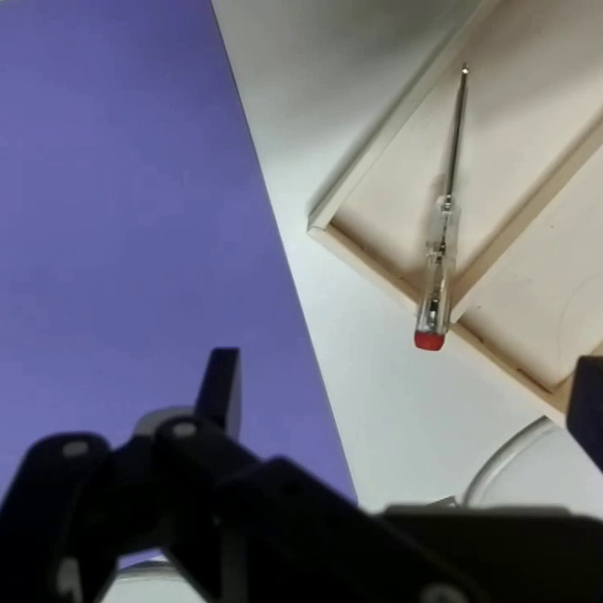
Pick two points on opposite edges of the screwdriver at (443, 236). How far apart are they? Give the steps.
Physical size: about 14.3 cm
Endpoints: (429, 350), (465, 64)
Size in pixels = sqrt((465 - 429)^2 + (350 - 64)^2) = 288 px
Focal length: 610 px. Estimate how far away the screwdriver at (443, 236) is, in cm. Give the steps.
Depth = focal length * physical size / size in pixels = 610 * 14.3 / 288 = 30.3 cm
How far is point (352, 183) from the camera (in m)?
0.31
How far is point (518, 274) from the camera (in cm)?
33.4
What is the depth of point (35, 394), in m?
0.37
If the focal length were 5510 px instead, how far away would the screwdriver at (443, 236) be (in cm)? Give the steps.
Depth = focal length * physical size / size in pixels = 5510 * 14.3 / 288 = 273.6 cm
